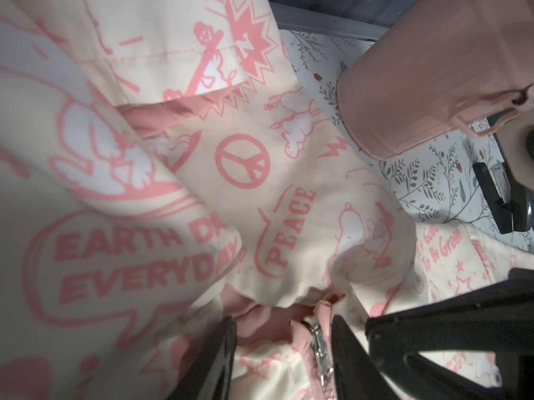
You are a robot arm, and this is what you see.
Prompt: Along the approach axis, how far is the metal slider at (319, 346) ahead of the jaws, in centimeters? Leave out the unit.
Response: 0.6

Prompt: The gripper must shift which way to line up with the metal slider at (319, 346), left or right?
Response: right

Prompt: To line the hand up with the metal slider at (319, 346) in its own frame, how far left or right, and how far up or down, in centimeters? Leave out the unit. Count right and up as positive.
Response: (1.9, -2.2)

